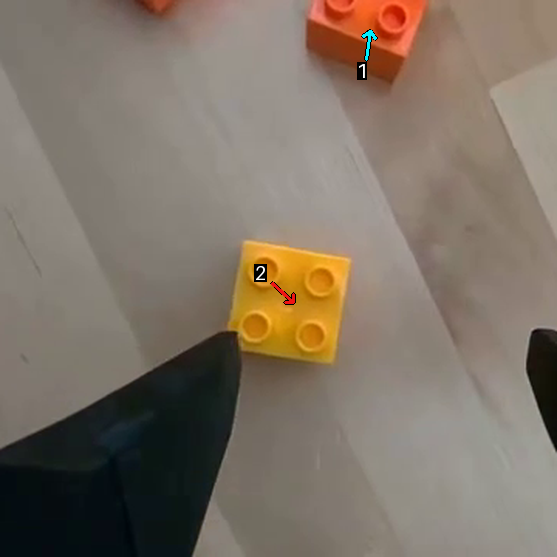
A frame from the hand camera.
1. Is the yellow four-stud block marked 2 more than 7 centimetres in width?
no
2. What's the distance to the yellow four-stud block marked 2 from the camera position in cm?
Around 14.6 centimetres.
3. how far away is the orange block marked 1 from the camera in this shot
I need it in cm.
Its depth is about 14.9 centimetres.
